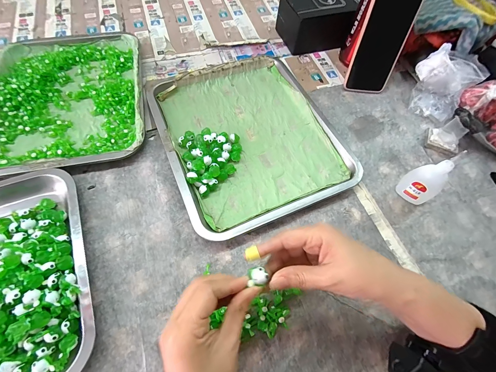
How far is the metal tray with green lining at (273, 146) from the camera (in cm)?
39.0
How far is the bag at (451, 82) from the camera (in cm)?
44.0
